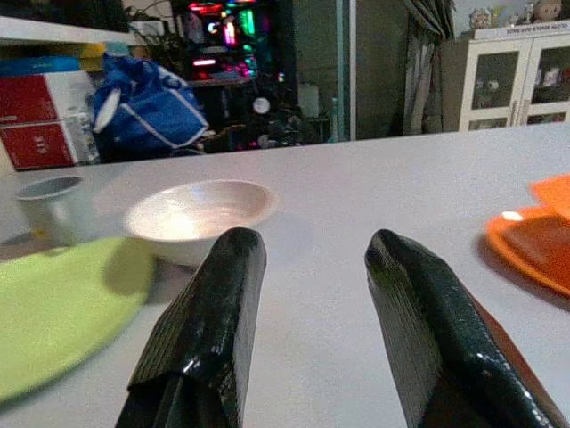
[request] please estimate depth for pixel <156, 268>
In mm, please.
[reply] 379 mm
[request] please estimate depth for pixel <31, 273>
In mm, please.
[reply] 384 mm
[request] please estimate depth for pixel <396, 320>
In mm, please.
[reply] 81 mm
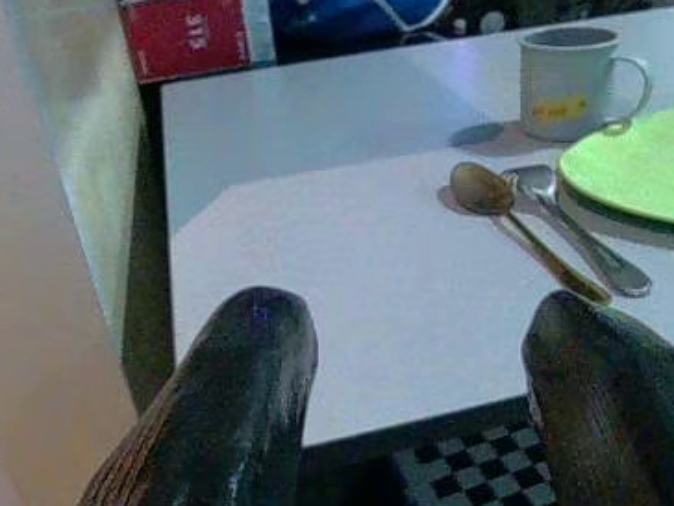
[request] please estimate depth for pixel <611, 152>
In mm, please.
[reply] 550 mm
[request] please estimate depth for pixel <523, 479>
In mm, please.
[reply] 882 mm
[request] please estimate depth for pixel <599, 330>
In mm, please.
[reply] 83 mm
